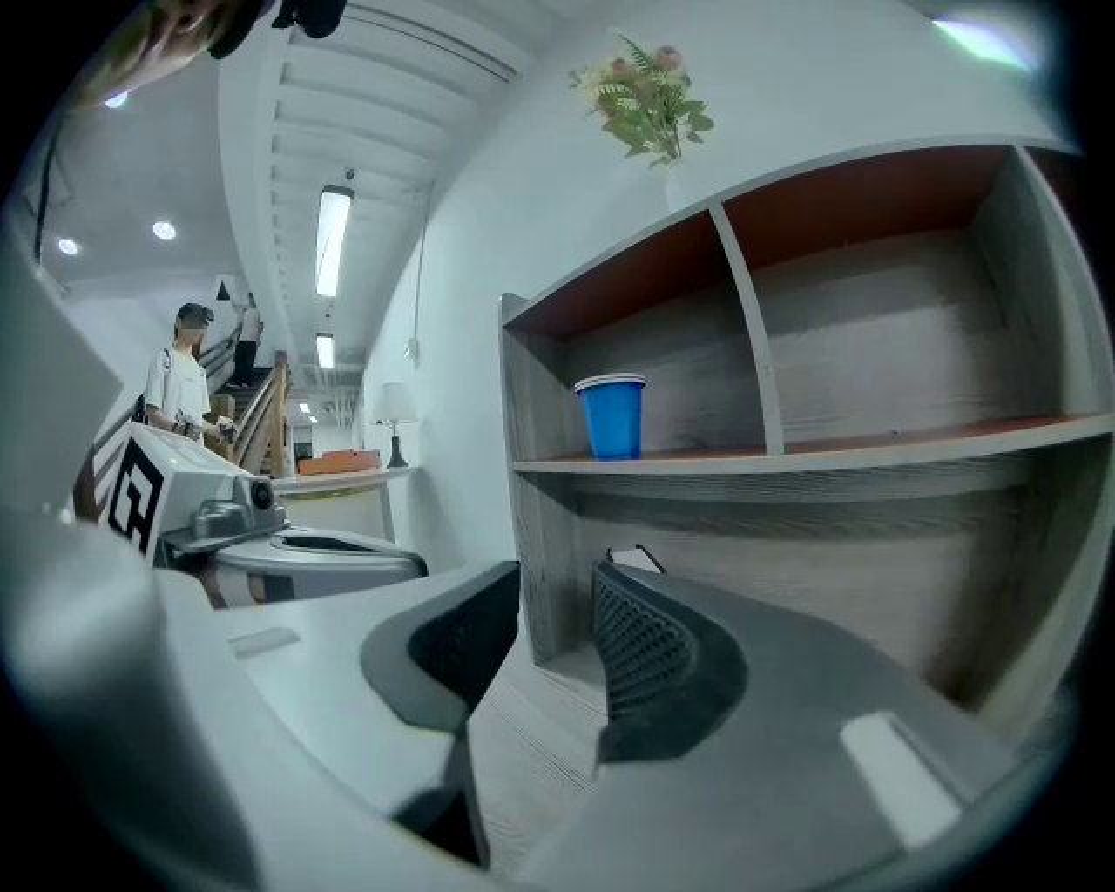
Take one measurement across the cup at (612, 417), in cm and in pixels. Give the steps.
Real size ~ 5.8 cm
Endpoints: (584, 417), (641, 417)
Apparent size = 641 - 584 = 57 px
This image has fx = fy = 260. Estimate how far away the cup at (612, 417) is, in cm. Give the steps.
Depth = focal length * real size / apparent size = 260 * 5.8 / 57 = 26.5 cm
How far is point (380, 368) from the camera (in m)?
2.079
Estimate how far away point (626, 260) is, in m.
0.238
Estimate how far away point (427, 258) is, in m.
1.116
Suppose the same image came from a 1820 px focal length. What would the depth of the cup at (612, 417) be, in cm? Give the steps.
Depth = focal length * real size / apparent size = 1820 * 5.8 / 57 = 185.2 cm
